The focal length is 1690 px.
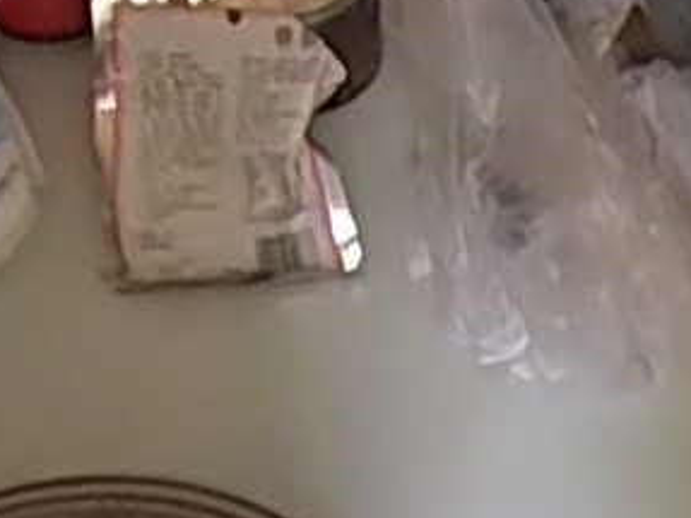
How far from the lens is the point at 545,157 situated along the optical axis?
2.489ft

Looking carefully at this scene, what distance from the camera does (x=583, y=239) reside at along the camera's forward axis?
74.7 cm

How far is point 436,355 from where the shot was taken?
89.1 cm

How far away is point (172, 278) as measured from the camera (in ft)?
2.995

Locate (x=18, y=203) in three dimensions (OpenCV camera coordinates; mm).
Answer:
(-176, -30, 945)

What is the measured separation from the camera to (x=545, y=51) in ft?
2.506

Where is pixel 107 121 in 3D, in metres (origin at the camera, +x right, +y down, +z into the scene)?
(-0.123, -0.072, 0.905)

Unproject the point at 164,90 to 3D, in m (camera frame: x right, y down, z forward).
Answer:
(-0.095, -0.089, 0.913)

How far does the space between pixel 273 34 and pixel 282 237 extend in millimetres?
106

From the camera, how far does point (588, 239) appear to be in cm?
74.4

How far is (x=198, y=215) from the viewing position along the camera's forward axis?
905mm

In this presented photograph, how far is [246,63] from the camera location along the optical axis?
2.962 feet

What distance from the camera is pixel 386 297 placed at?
908mm
